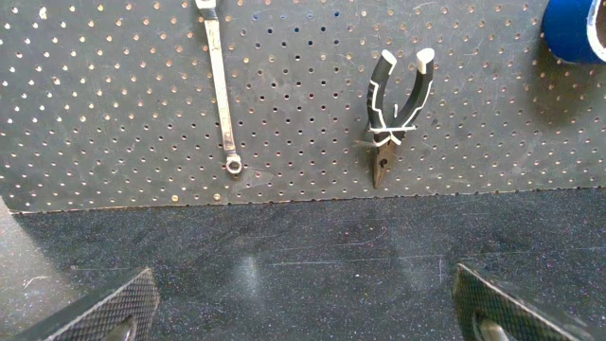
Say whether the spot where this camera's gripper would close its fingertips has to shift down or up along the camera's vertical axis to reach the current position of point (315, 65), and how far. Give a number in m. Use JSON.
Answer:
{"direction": "up", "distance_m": 0.143}

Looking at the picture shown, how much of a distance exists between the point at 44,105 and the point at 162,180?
14.2 centimetres

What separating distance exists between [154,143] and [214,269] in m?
0.159

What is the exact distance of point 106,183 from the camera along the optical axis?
369 mm

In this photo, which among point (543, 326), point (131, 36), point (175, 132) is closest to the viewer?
point (543, 326)

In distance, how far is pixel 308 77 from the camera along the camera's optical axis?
317 millimetres

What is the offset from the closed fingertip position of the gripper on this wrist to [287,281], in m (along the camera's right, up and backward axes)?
(-0.008, -0.065, -0.183)

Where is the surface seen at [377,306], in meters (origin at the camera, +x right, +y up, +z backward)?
(0.068, -0.113, -0.255)

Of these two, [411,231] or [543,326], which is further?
[411,231]

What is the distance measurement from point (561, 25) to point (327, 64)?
0.220m

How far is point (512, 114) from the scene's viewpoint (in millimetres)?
338

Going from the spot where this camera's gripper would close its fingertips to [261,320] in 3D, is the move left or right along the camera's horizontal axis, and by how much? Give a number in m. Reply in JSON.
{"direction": "left", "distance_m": 0.028}

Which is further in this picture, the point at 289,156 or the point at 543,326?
the point at 289,156

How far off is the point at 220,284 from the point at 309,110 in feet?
0.643

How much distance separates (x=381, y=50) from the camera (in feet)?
1.004

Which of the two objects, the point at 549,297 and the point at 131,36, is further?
the point at 131,36

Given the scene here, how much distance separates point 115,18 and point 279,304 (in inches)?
11.96

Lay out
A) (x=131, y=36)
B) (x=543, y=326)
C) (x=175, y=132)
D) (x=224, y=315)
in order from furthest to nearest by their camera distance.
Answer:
(x=175, y=132), (x=131, y=36), (x=224, y=315), (x=543, y=326)

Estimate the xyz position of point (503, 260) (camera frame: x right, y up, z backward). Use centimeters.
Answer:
(19.8, -8.5, -29.1)

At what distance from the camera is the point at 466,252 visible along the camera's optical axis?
0.988 feet

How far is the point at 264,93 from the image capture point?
0.323m

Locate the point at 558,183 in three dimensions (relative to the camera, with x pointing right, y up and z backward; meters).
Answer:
(0.327, -0.015, -0.379)

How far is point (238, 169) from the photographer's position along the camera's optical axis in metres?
0.360

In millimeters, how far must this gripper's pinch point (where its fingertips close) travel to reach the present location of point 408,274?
220

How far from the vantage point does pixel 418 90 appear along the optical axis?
282 millimetres

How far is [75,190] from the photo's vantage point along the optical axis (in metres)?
0.373

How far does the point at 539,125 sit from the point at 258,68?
32.0 centimetres
